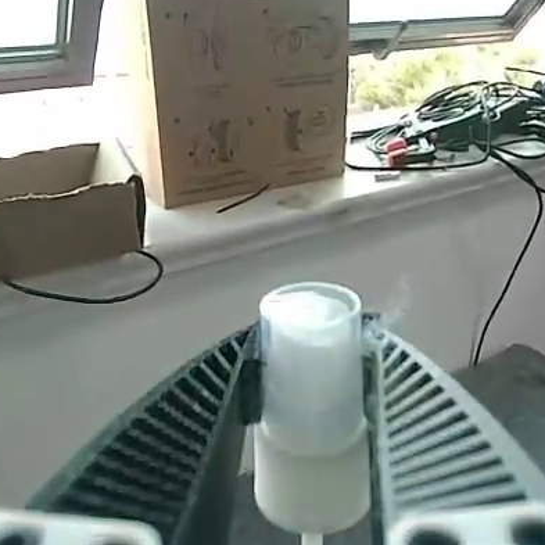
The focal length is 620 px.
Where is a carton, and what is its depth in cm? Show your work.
Position in the image: (236, 83)
Opposite edges: (131, 89), (347, 86)
Size in pixels = sqrt((347 - 131)**2 + (89 - 86)**2) = 216 px
Real size ~ 19.1 cm
Distance from the camera = focal length * real size / size in pixels = 620 * 19.1 / 216 = 54.8 cm
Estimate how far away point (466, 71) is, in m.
1.312
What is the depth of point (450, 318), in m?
0.706
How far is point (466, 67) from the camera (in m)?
1.309
